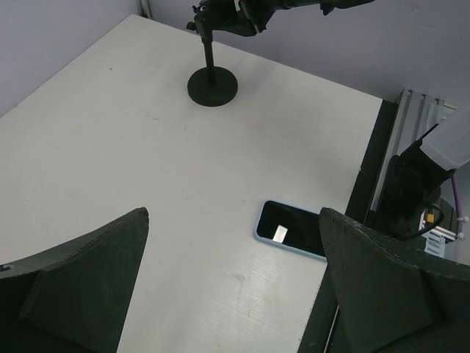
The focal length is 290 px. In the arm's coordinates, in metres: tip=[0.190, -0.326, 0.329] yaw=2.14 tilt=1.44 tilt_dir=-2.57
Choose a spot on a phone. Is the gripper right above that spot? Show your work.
Phone: at (288, 227)
Where the gripper would land: (230, 308)
Gap right in the picture ≈ 0.093 m
Gap up in the picture ≈ 0.123 m
Picture right, in the arm's axes = (cos(yaw), sin(yaw)) = (cos(2.14), sin(2.14)) = (-0.539, 0.842)
Picture up, in the arm's axes = (-sin(yaw), cos(yaw)) = (-0.842, -0.539)
Move = gap right · picture right + gap up · picture up = 0.093 · (-0.539, 0.842) + 0.123 · (-0.842, -0.539) = (-0.154, 0.012) m
New position = tip + move = (0.190, -0.326) + (-0.154, 0.012) = (0.036, -0.314) m
Distance to move = √((-0.154)² + 0.012²) = 0.154 m
Lined up (within 0.02 m)? 0.154 ≥ 0.02, so no
